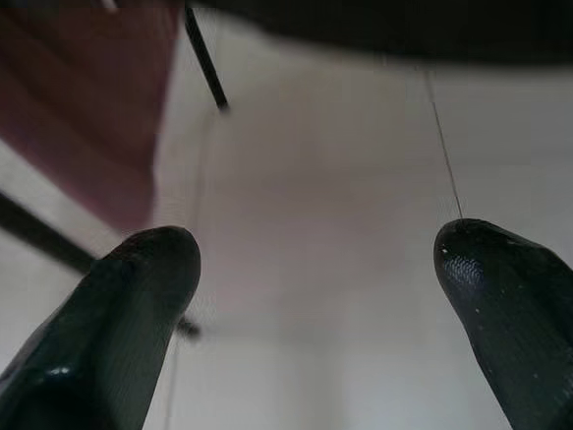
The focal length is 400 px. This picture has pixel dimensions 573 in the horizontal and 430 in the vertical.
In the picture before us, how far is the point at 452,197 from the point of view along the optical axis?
31.55 inches

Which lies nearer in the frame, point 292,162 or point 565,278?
point 565,278

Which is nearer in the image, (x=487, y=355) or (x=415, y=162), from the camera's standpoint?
(x=487, y=355)

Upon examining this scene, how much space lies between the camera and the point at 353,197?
2.669ft

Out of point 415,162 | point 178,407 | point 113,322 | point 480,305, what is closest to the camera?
point 113,322

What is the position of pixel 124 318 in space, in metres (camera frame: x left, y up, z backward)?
(0.026, -0.016, -0.063)

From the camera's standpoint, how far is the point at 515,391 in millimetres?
71

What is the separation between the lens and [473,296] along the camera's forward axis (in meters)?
0.084

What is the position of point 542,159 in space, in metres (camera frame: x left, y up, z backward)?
(-0.527, 0.114, -0.825)

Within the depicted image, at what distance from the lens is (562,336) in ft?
0.198

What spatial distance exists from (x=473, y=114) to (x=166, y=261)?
926 mm

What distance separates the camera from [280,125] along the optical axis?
912mm

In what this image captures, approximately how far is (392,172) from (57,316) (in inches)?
31.90

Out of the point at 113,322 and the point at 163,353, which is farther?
the point at 163,353

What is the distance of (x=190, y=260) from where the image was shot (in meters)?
0.096

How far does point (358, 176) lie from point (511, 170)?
1.026ft

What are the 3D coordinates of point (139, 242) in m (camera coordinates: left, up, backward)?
(0.030, -0.006, -0.082)

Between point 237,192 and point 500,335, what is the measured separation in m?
0.784

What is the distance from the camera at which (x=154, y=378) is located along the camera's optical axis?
7.8 cm

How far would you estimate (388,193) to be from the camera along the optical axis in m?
0.810

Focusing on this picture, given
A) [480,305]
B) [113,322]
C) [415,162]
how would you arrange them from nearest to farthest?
[113,322] < [480,305] < [415,162]

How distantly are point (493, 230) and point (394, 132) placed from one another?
2.696 feet
